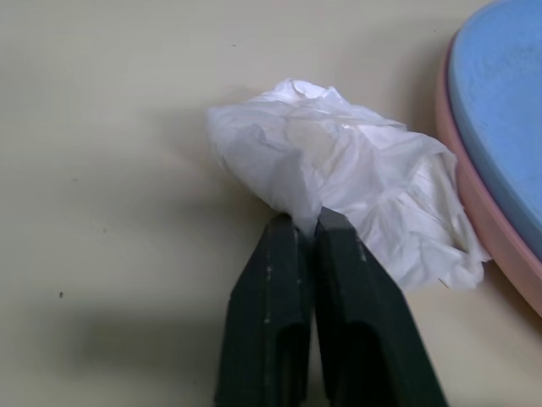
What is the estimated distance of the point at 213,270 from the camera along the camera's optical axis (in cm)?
8.8

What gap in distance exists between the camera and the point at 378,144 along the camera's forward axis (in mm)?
107

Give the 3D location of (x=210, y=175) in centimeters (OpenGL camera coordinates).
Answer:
(-1.7, 0.9, -10.6)

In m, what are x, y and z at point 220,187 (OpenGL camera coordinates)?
(-0.014, 0.004, -0.103)

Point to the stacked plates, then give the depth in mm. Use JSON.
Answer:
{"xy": [500, 110], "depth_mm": 119}

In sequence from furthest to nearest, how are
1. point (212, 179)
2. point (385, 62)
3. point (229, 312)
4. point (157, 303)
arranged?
point (385, 62) → point (212, 179) → point (157, 303) → point (229, 312)

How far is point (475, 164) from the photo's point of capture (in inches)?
3.84

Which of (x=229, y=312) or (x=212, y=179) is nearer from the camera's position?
(x=229, y=312)

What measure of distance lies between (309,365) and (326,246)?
26 mm

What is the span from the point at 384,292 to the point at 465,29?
11.1cm

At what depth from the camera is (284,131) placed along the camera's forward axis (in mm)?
100

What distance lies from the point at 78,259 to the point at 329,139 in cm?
7.8

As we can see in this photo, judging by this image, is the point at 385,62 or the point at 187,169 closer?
the point at 187,169

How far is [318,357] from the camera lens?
8.1 cm

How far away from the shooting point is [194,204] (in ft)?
0.33

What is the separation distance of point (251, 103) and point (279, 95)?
0.01m

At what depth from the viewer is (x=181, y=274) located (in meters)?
0.09

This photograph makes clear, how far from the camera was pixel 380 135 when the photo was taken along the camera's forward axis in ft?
0.35
